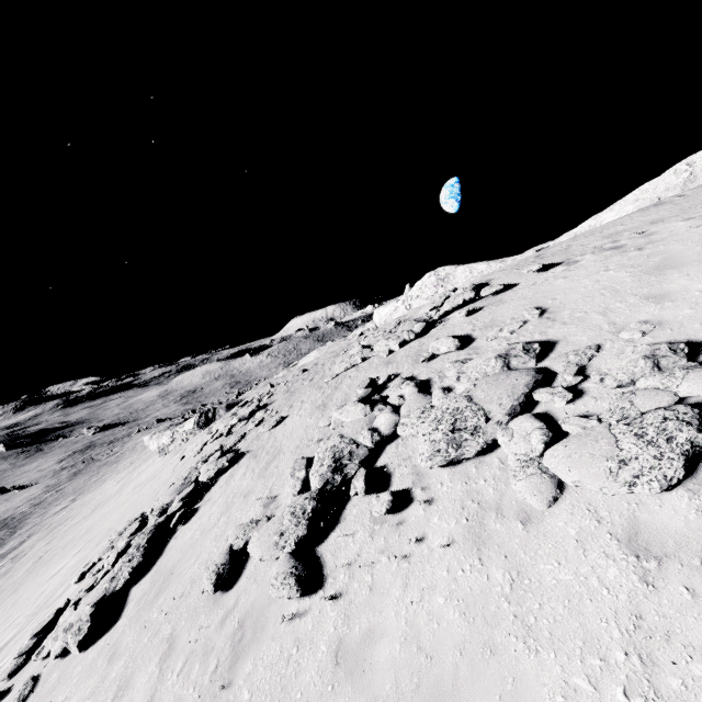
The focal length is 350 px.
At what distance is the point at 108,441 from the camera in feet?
257

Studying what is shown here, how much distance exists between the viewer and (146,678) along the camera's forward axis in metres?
6.78

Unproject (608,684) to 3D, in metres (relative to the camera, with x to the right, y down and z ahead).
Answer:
(2.54, 3.30, 3.47)

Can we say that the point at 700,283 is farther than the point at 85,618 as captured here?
No

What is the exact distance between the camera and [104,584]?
1033 centimetres

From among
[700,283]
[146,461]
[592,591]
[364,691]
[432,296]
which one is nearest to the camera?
[592,591]

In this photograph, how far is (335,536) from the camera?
23.9ft

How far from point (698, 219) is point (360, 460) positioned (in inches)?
424

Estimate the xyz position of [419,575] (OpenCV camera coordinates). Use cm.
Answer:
(107, 349, 546)

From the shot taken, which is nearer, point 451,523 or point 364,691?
point 364,691

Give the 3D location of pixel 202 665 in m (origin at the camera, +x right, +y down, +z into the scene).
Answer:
(-2.68, 5.66, 6.32)

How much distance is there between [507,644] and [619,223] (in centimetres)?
1458

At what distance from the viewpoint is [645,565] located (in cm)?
403

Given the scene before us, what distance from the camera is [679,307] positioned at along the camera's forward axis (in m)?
6.73

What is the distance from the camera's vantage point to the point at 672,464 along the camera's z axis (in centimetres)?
450

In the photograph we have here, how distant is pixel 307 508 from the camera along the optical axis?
7801 millimetres

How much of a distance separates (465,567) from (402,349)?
9201 millimetres

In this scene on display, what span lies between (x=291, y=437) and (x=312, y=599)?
262 inches

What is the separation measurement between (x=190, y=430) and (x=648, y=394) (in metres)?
32.2

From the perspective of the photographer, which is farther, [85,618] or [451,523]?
[85,618]

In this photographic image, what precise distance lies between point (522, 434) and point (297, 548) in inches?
204

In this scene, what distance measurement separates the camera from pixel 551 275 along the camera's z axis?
11602 millimetres

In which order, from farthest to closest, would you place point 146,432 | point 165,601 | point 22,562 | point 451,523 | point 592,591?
point 146,432
point 22,562
point 165,601
point 451,523
point 592,591
